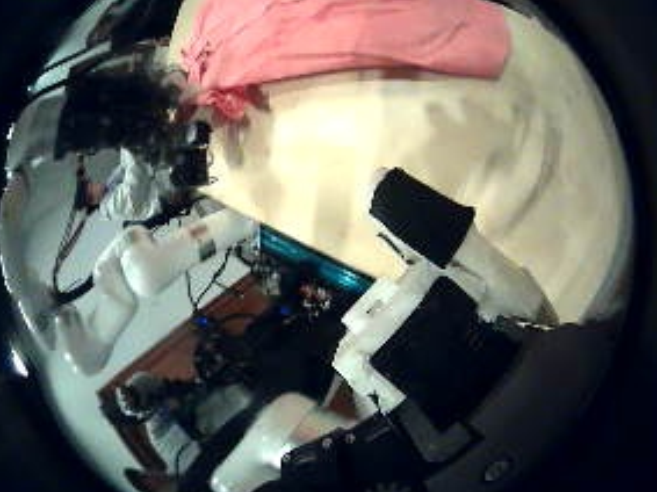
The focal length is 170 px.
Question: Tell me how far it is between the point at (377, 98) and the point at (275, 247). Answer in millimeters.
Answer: They're about 391 mm apart.

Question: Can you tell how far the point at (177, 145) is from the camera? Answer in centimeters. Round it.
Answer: About 17 cm from the camera.

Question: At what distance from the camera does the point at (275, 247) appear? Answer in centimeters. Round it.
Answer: The camera is 45 cm from the point at (275, 247).

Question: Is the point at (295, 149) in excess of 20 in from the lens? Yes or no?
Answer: no

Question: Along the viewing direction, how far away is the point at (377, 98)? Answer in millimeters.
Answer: Around 154 mm.

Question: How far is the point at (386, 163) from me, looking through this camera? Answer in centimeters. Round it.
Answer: The camera is 19 cm from the point at (386, 163).

